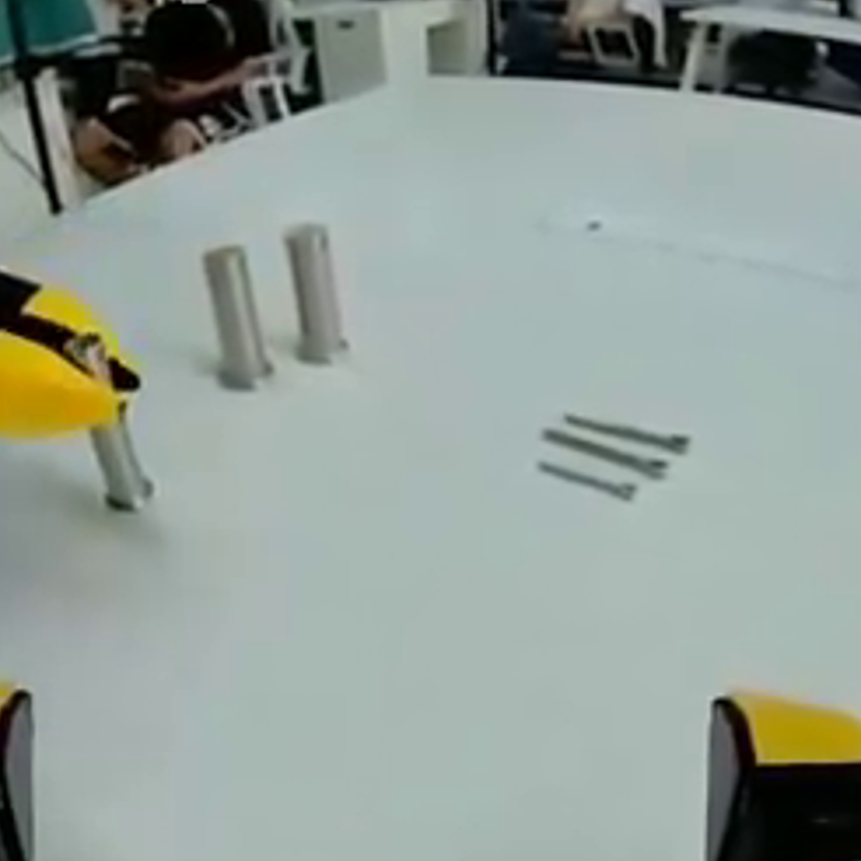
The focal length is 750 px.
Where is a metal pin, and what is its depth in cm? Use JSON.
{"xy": [243, 362], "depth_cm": 34.3}
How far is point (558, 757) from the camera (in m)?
0.169
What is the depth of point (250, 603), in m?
0.232
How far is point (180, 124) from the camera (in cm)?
226.5
